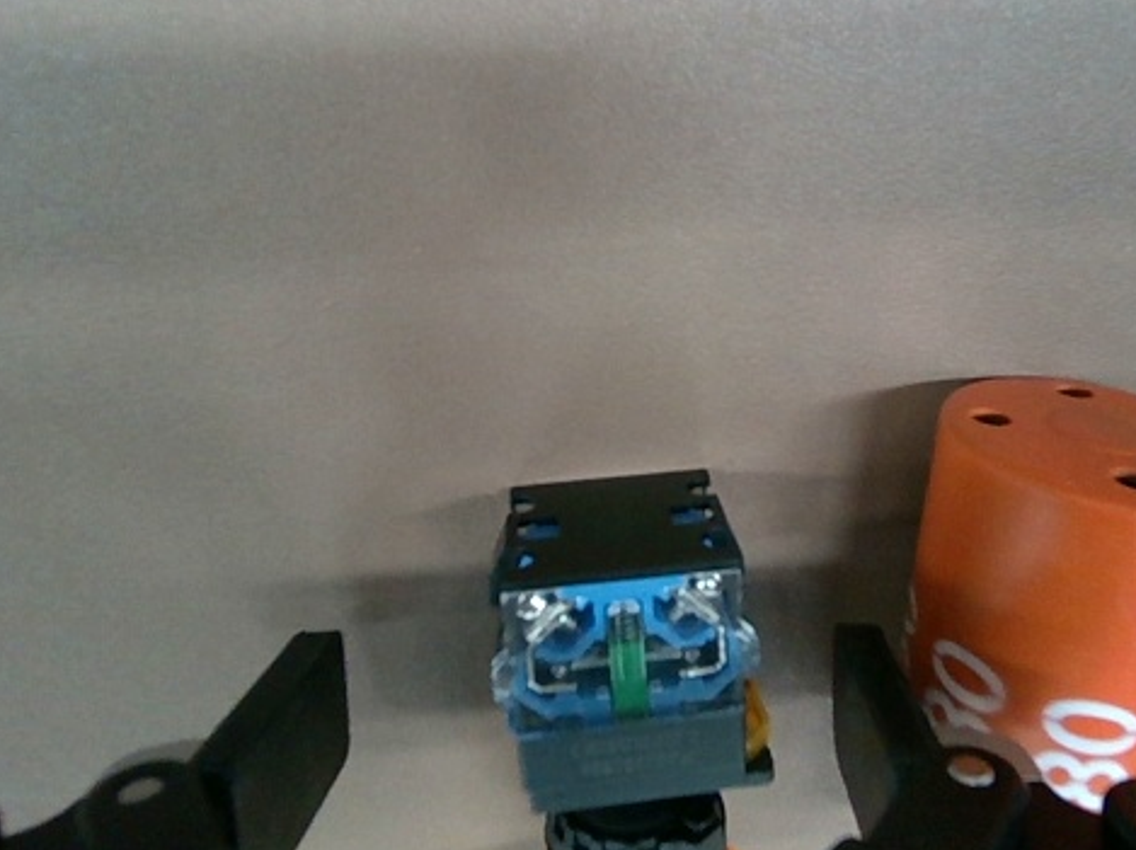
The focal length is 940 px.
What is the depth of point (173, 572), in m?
0.146
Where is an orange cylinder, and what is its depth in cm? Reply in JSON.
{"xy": [1098, 521], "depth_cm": 11.5}
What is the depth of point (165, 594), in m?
0.147
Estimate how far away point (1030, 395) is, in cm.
14.4
